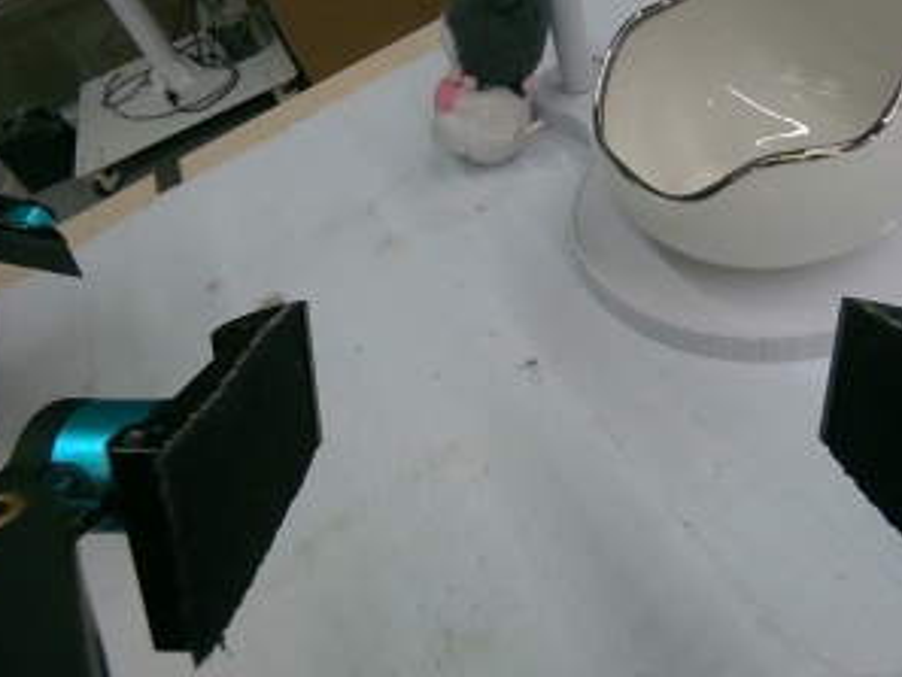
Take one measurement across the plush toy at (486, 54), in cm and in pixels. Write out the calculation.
Physical size ≈ 5.0 cm
Edges: (445, 50), (539, 59)
Size in the image = sqrt((539 - 445)^2 + (59 - 50)^2) = 94 px
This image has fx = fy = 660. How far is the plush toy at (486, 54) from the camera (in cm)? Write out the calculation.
Distance = focal length * physical size / size in the image = 660 * 5.0 / 94 = 35.1 cm
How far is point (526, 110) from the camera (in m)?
0.366
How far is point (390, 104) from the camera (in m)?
0.469
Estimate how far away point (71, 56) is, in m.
2.204
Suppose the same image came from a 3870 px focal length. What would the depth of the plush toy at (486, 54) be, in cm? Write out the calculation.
Distance = focal length * physical size / size in the image = 3870 * 5.0 / 94 = 205.9 cm
